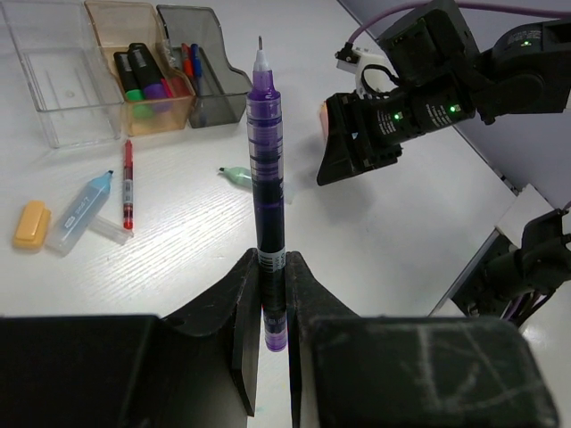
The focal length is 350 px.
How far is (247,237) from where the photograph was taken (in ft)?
1.39

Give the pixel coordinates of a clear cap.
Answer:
(105, 230)

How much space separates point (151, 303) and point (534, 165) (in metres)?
0.75

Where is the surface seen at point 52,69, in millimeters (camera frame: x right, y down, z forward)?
(-289, -184, 424)

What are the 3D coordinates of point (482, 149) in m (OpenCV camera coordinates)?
(0.420, -0.151, 0.750)

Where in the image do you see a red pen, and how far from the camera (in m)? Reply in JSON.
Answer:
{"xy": [127, 183], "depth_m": 0.388}

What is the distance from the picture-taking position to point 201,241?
39.8 centimetres

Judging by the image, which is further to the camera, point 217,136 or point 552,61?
point 217,136

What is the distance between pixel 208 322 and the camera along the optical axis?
7.4 cm

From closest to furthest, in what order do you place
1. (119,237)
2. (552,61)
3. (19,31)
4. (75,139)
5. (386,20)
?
(552,61) < (119,237) < (75,139) < (19,31) < (386,20)

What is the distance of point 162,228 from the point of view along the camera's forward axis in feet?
1.27

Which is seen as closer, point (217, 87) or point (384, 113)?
point (384, 113)

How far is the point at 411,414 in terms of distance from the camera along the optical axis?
0.095 ft

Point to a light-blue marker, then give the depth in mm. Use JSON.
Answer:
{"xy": [82, 204], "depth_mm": 355}

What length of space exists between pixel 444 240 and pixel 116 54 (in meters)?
0.55

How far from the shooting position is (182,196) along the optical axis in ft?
1.36

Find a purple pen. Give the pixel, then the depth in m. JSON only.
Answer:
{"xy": [266, 170], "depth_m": 0.100}

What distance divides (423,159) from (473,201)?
0.12 m

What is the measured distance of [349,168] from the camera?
1.417 feet

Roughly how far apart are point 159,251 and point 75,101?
0.708ft

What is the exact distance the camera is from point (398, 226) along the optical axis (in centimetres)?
52.7
